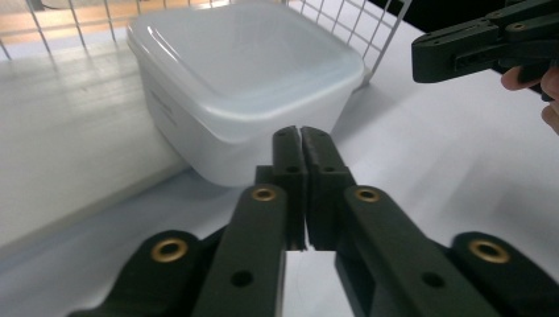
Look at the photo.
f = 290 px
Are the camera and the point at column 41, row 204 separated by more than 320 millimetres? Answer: Nope
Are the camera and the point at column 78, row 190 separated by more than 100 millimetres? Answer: Yep
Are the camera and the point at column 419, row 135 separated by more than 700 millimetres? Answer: Nope
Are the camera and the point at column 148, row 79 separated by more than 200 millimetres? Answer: Nope
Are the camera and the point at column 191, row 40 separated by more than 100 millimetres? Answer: Yep
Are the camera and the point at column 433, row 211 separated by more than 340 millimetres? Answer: Nope
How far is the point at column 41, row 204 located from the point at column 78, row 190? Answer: 17 millimetres
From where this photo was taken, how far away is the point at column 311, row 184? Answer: 87 millimetres
